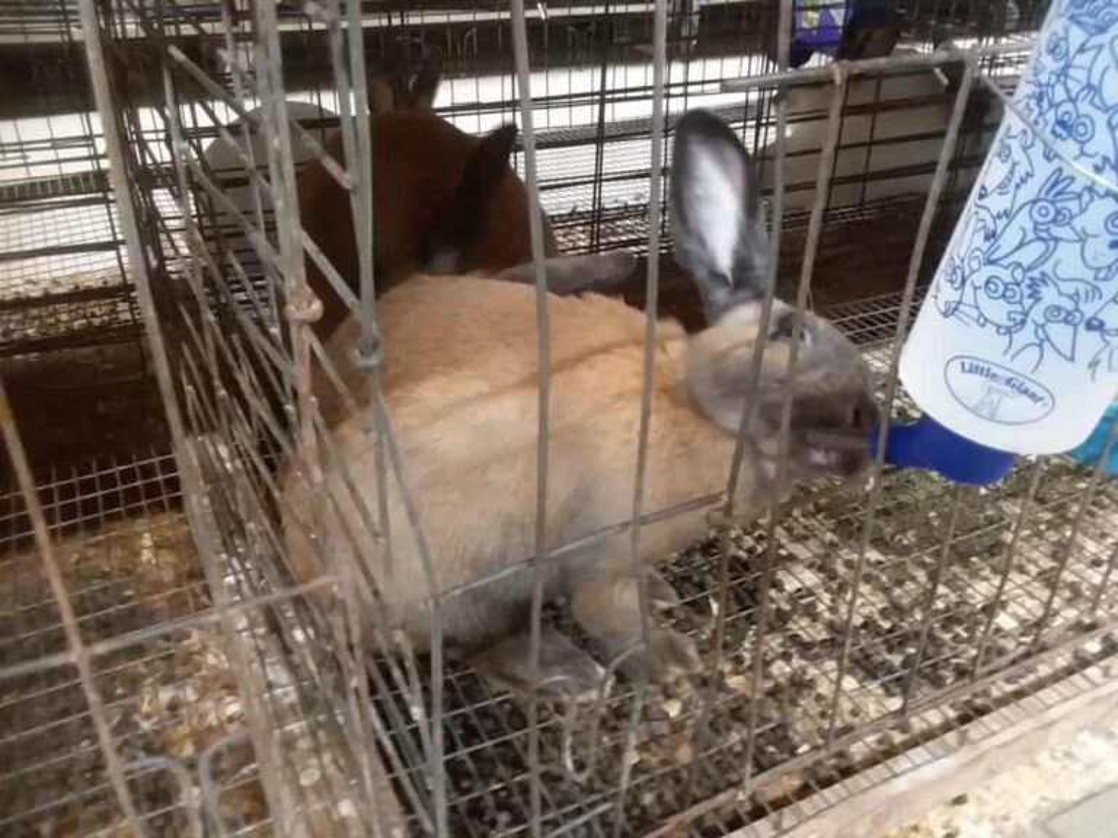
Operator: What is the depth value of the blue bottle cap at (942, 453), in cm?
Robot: About 77 centimeters.
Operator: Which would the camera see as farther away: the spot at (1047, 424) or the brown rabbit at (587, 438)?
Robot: The brown rabbit at (587, 438) lies farther out.
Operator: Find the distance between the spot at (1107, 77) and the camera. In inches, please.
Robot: Estimated at 26 inches.
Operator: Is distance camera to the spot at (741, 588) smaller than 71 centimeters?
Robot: no
